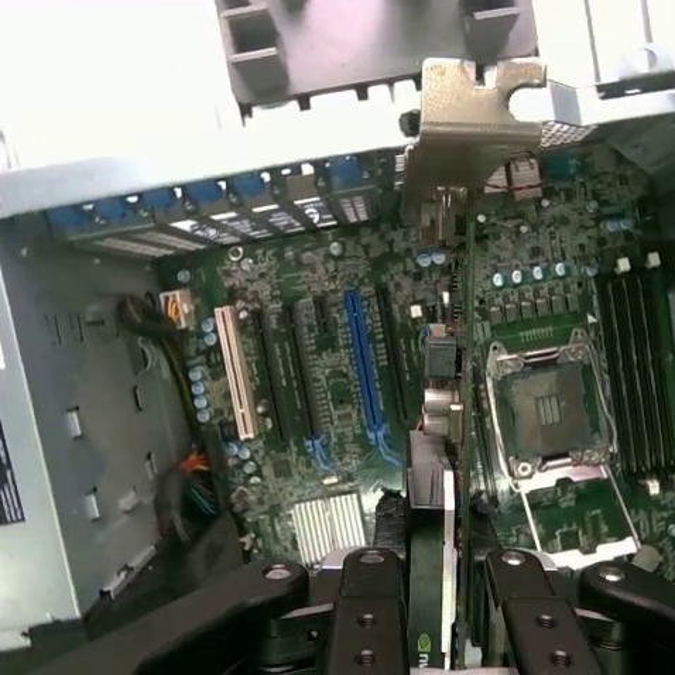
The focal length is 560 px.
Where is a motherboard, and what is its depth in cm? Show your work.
Location: (308, 328)
Endpoints: (224, 441), (671, 359)
Size in the image = sqrt((671 - 224)^2 + (441 - 359)^2) = 454 px
Physical size ≈ 30.3 cm
Distance = focal length * physical size / size in the image = 560 * 30.3 / 454 = 37.4 cm
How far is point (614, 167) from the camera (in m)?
0.34
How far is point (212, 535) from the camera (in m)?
0.32
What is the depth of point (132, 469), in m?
0.29
